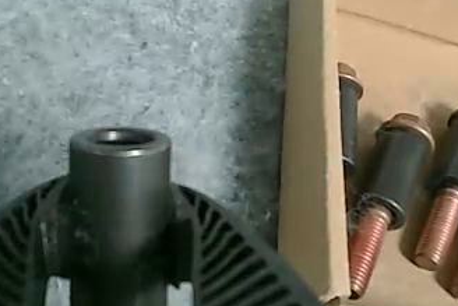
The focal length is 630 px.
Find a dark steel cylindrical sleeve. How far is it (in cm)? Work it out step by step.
Position in the image: (120, 200)
Endpoints: (71, 234), (162, 234)
Size in pixels = 162 - 71 = 91 px
Real size ~ 1.6 cm
Distance = focal length * real size / size in pixels = 630 * 1.6 / 91 = 11.1 cm
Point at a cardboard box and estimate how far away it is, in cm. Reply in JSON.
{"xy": [437, 32], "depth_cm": 27.8}
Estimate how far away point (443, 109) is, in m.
0.257
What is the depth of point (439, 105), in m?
0.259
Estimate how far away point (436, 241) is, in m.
0.209
